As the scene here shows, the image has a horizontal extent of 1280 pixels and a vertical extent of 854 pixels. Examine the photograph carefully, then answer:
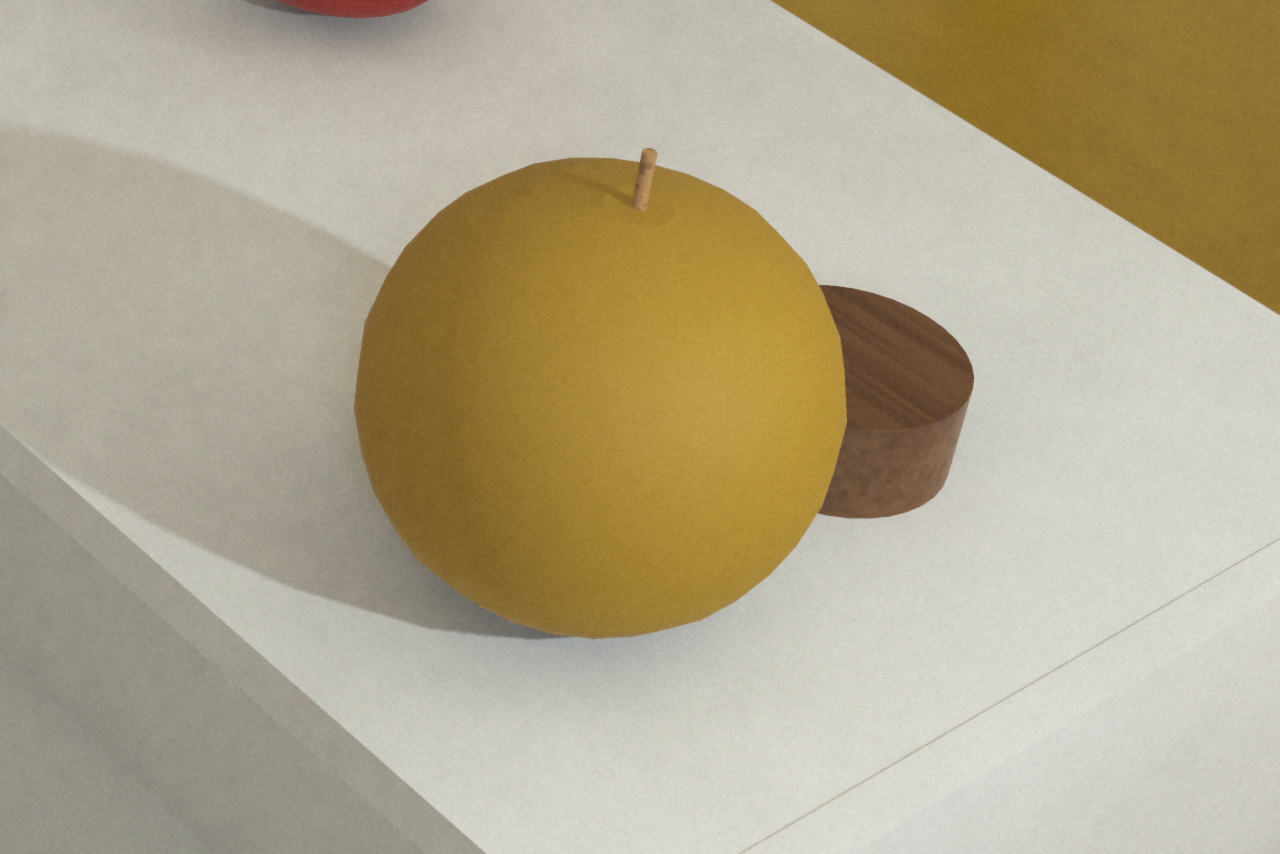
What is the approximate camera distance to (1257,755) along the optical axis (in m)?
0.596

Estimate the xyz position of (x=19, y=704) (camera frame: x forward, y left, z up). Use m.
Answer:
(0.708, 0.146, -0.065)

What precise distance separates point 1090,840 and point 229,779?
0.672 ft

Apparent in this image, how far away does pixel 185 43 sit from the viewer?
654mm

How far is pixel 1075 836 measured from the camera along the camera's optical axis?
548 mm

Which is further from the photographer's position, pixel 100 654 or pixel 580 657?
pixel 100 654

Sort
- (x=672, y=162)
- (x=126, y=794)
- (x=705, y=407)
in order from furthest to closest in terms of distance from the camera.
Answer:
(x=126, y=794), (x=672, y=162), (x=705, y=407)

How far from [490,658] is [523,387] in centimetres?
6.0

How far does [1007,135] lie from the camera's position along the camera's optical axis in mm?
2716

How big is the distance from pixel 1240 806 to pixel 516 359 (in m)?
0.215

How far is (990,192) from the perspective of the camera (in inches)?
26.02

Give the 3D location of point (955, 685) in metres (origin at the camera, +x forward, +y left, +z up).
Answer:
(0.520, -0.054, -0.045)

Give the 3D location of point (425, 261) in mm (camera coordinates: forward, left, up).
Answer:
(485, 35, 27)

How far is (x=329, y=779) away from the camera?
635 millimetres

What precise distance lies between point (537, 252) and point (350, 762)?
88mm

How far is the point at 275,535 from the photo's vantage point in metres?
0.522

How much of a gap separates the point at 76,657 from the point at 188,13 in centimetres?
15.1

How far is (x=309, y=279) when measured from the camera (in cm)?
58.8

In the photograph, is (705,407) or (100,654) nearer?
(705,407)

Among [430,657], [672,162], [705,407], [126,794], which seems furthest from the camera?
[126,794]

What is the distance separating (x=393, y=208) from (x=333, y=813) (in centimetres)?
12.9

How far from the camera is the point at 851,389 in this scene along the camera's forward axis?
21.73 inches
